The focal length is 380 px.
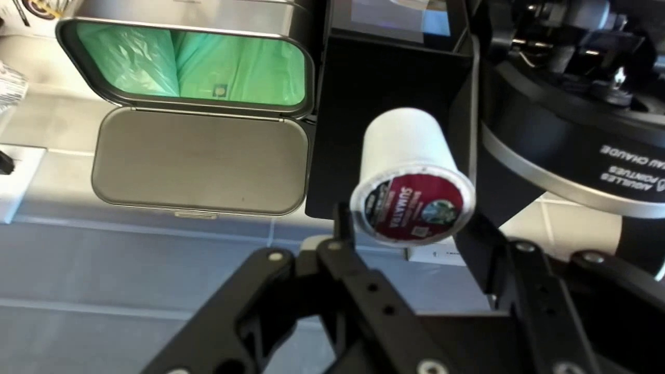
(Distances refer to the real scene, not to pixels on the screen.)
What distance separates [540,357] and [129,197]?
42.8 centimetres

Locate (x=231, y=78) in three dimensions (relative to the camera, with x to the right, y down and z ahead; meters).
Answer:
(-0.122, -0.130, 0.450)

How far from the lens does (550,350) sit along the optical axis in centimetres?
7.3

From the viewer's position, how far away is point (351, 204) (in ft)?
0.49

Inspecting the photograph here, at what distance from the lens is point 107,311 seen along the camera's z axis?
452 mm

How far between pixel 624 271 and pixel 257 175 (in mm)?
354

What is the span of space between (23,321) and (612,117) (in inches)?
22.85

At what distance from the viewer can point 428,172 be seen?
0.14 meters

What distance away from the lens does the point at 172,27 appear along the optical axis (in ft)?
1.10

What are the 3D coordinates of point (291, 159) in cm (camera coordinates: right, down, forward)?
(-4.9, -3.3, 42.5)

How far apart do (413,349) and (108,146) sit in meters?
0.44

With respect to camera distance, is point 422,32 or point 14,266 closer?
point 422,32

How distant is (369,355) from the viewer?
0.08 meters

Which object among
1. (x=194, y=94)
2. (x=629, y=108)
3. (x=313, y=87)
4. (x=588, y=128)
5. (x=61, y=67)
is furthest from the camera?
(x=61, y=67)

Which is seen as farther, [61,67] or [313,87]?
[61,67]

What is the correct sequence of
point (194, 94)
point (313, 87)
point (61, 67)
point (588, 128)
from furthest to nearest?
point (61, 67) → point (194, 94) → point (313, 87) → point (588, 128)

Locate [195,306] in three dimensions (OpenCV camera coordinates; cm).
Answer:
(-16.9, 14.3, 46.2)

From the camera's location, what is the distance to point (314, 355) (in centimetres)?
47.2

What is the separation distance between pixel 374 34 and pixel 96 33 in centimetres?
31.1

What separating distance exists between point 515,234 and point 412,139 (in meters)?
0.49

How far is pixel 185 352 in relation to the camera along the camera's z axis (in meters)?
0.08

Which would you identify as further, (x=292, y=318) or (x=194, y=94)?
(x=194, y=94)

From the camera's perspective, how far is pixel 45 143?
0.54 metres
